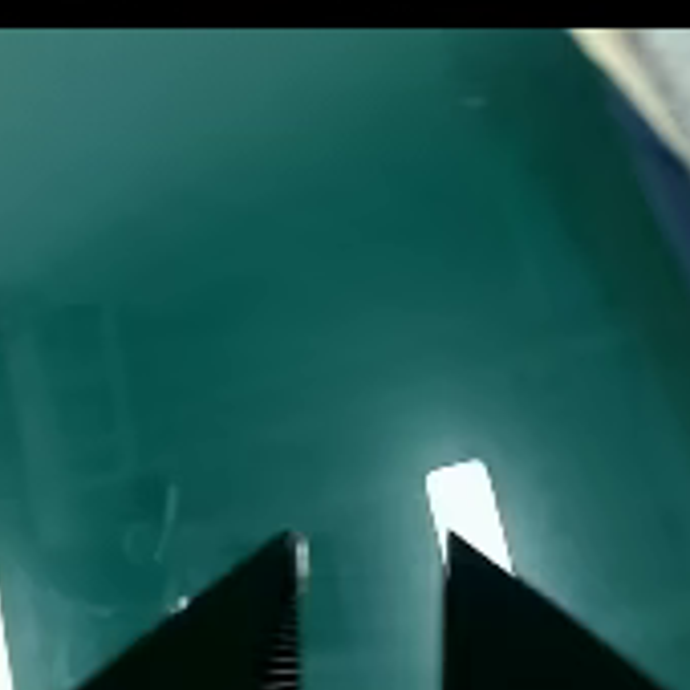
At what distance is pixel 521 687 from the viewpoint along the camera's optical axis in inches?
4.76

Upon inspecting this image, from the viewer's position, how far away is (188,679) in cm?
10.6

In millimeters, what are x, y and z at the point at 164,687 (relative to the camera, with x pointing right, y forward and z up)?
(-21, 104, -40)

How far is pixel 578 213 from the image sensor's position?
1.391ft

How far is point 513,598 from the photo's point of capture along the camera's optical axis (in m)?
0.136

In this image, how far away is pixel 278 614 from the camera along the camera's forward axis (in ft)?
0.441

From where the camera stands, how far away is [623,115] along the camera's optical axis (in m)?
0.418

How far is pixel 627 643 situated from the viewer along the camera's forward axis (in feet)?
1.273

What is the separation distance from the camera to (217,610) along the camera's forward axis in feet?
0.419

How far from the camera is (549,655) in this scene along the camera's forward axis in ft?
0.382
